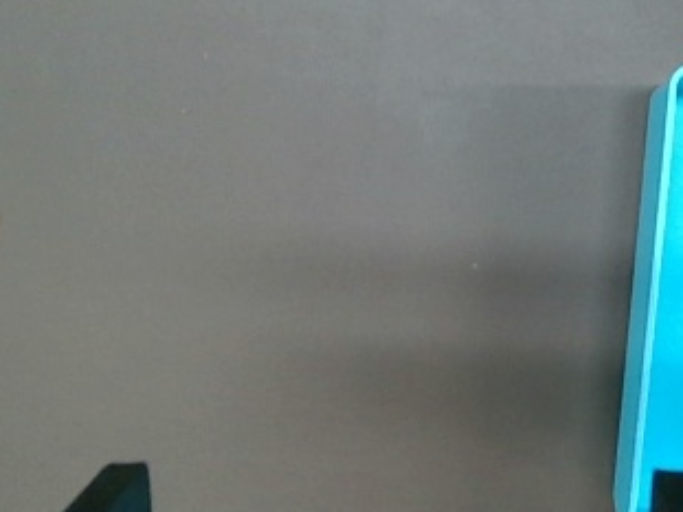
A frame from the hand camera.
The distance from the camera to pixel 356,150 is 594 mm.
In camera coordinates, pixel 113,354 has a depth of 645 mm.
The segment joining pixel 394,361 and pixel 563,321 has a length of 123 mm.
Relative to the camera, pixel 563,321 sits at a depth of 588 mm.
